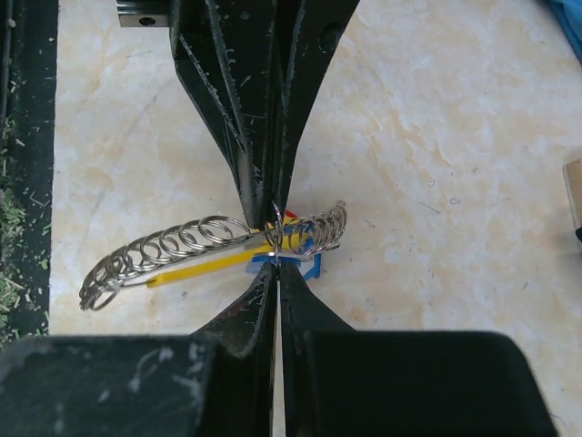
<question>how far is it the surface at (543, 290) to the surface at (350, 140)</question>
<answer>8 in</answer>
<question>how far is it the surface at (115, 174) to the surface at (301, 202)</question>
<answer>5 in</answer>
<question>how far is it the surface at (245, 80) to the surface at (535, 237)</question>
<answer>12 in</answer>
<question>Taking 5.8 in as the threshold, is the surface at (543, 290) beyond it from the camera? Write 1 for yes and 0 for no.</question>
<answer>1</answer>
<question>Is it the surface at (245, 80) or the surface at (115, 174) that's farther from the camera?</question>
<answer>the surface at (115, 174)</answer>
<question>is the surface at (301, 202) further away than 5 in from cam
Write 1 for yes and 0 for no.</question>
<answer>1</answer>
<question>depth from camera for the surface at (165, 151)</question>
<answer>10 in</answer>
